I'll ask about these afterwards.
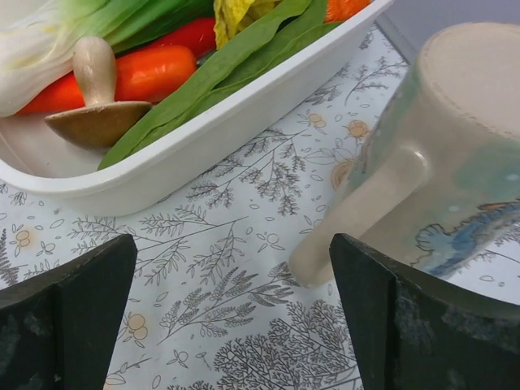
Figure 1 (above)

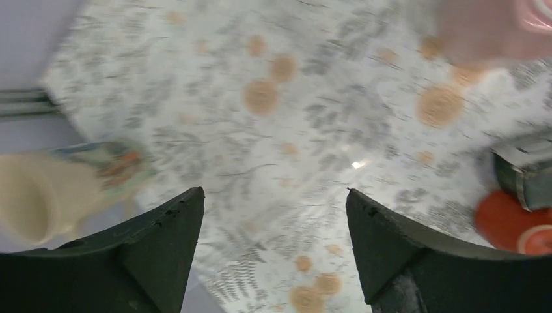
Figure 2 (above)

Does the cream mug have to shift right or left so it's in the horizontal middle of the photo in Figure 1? left
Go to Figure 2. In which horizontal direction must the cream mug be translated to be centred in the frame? right
